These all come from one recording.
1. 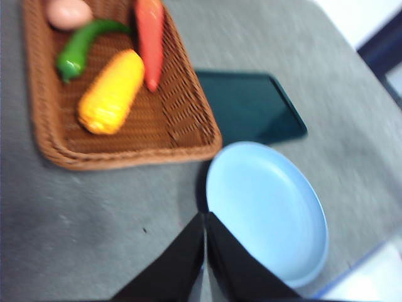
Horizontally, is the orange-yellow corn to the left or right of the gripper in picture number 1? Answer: left
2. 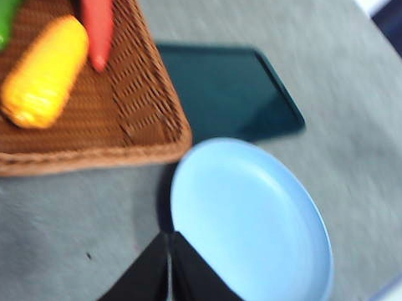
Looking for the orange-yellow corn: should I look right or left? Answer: left
